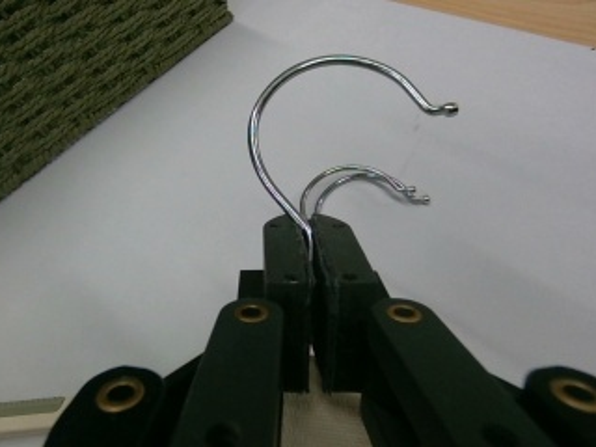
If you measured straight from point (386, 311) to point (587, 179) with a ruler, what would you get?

158 millimetres.

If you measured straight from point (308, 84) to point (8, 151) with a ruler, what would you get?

181 millimetres.

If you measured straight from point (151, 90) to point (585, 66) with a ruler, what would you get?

254 millimetres.

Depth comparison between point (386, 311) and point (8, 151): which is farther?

Point (8, 151).

